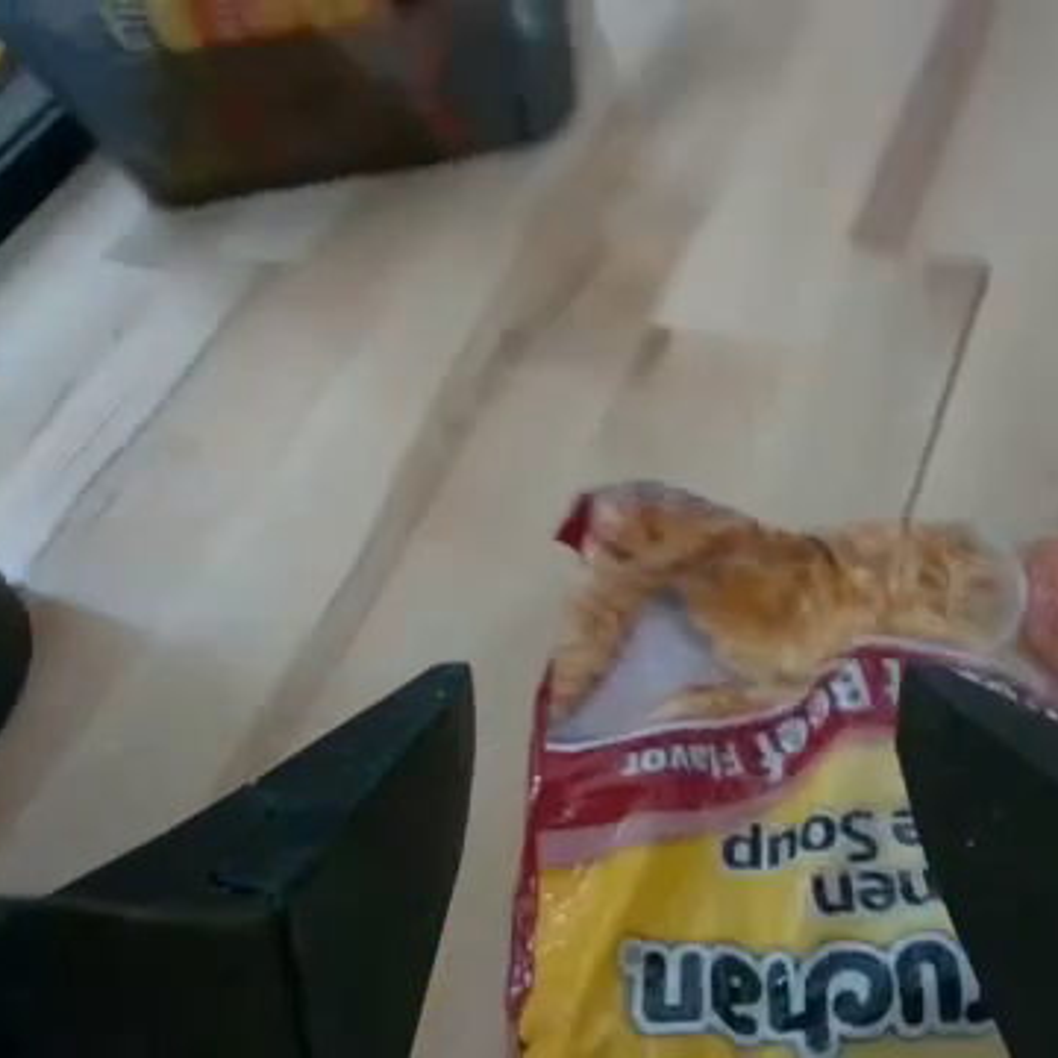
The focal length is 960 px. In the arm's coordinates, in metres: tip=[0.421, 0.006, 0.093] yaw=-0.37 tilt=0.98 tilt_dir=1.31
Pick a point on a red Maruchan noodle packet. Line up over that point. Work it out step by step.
Red Maruchan noodle packet: pixel (733, 927)
Going straight down, the gripper lands at: (720, 844)
Error right in the image ≈ 0.001 m
Error up in the image ≈ -0.013 m
Image right, in the arm's axes = (cos(yaw), sin(yaw)) = (cos(-0.37), sin(-0.37)) = (0.932, -0.362)
Image up, in the arm's axes = (-sin(yaw), cos(yaw)) = (0.362, 0.932)
Move = error right · image right + error up · image up = 0.001 · (0.932, -0.362) + (-0.013) · (0.362, 0.932) = (-0.004, -0.012) m
Goal = tip + move = (0.421, 0.006) + (-0.004, -0.012) = (0.417, -0.006) m
Distance to move = √((-0.004)² + (-0.012)²) = 0.013 m
Lined up before moving (within 0.02 m)? 0.013 < 0.02, so yes
